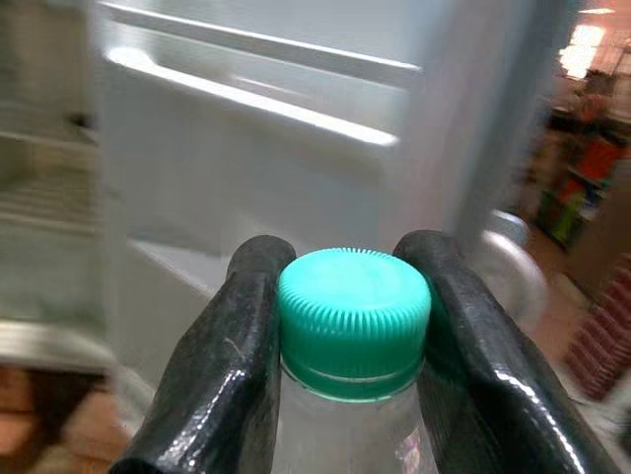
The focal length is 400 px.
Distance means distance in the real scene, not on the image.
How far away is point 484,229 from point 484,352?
23.1cm

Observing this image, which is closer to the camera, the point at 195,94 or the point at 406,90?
the point at 406,90

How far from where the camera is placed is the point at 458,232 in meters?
0.28

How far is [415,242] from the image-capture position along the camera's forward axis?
91 mm

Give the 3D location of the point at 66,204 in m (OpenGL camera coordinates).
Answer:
(-0.502, 0.058, -0.817)

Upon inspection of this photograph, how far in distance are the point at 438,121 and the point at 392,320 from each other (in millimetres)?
225

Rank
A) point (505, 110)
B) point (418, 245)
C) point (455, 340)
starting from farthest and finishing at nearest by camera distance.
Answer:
point (505, 110), point (418, 245), point (455, 340)

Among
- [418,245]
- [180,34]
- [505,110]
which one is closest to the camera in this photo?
[418,245]

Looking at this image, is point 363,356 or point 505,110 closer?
point 363,356

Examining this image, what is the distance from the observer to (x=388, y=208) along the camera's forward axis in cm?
31.5

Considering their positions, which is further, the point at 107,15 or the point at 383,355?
the point at 107,15

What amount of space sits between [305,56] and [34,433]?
962 mm

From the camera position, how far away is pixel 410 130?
274mm

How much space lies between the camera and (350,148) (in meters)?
0.30

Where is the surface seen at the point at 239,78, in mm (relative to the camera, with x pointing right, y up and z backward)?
(-64, 138, -354)

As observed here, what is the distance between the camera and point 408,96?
263mm

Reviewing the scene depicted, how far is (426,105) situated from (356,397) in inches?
9.07

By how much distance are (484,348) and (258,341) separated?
35mm

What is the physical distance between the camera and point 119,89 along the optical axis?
40.9 cm

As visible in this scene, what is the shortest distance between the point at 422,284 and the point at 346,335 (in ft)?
0.06

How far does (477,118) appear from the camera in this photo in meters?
0.25

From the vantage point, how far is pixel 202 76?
0.38 meters

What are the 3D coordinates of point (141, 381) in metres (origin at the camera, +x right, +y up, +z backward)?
(-0.249, -0.218, -0.585)
